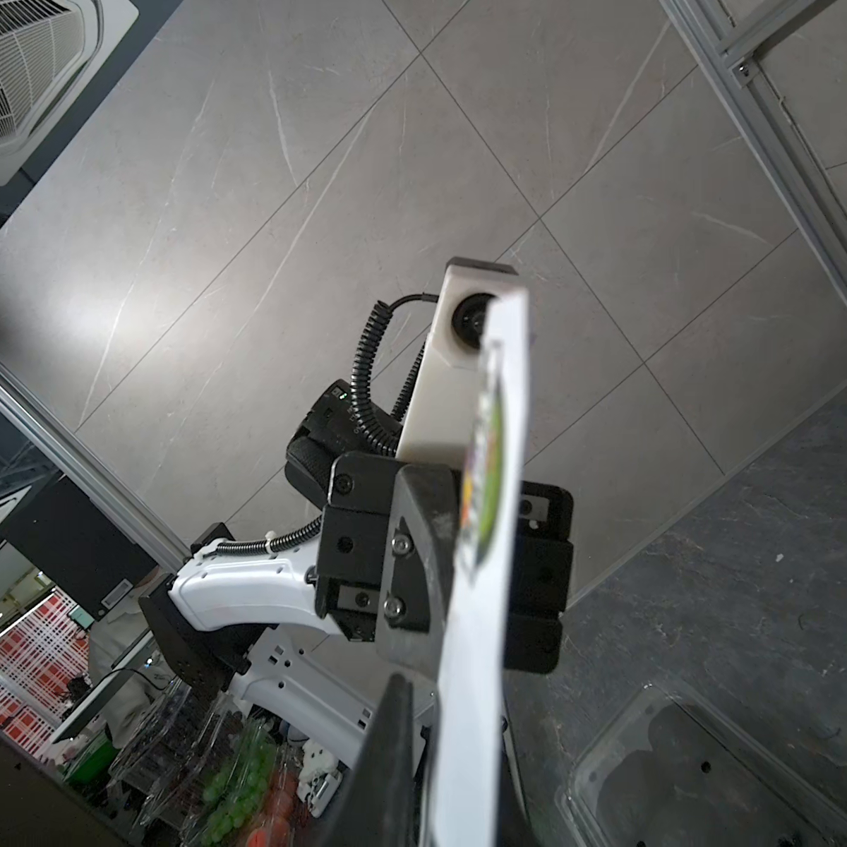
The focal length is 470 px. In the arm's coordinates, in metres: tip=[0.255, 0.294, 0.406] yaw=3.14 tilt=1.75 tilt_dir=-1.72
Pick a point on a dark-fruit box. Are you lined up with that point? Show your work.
Dark-fruit box: pixel (695, 770)
Where the gripper would land, going straight down: below the image
Error right in the image: about -0.001 m
Error up in the image: about 0.211 m
Image right, in the arm's axes = (cos(yaw), sin(yaw)) = (cos(3.14), sin(3.14)) = (-1.000, 0.002)
Image up, in the arm's axes = (-sin(yaw), cos(yaw)) = (-0.002, -1.000)
Move = error right * image right + error up * image up = -0.001 * (-1.000, 0.002) + 0.211 * (-0.002, -1.000) = (0.001, -0.211) m
Target = tip + move = (0.255, 0.294) + (0.001, -0.211) = (0.256, 0.083) m
Length of the move = sqrt(0.001^2 + (-0.211)^2) = 0.211 m
Lined up (within 0.02 m)? 0.211 >= 0.02, so no
